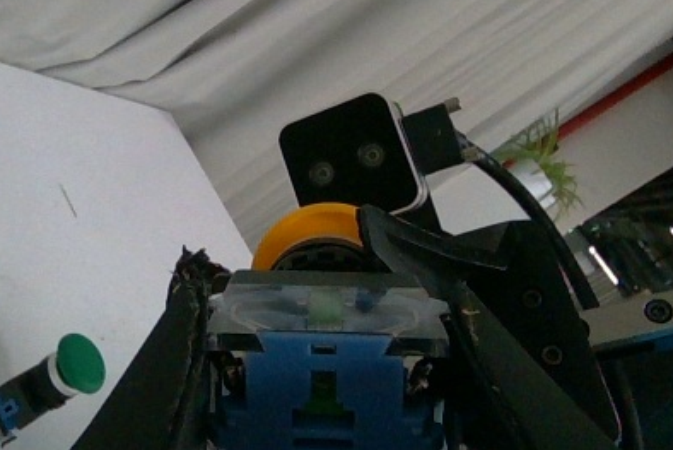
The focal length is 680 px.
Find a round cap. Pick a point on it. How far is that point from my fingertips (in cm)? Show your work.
Where the fingertips would meet: at (315, 282), depth ~ 10.2 cm
Round cap: at (81, 367), depth ~ 40.9 cm
Forward = object depth - fingertip depth = 40.9 - 10.2 = 30.7 cm
Right of the fingertips ~ -11.4 cm
Down from the fingertips ~ 11.6 cm
Distance = sqrt(forward**2 + right**2 + down**2) = sqrt(30.7**2 + (-11.4)**2 + 11.6**2) = 34.7 cm
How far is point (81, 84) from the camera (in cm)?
80.6
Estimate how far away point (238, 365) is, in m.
0.085
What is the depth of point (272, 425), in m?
0.083
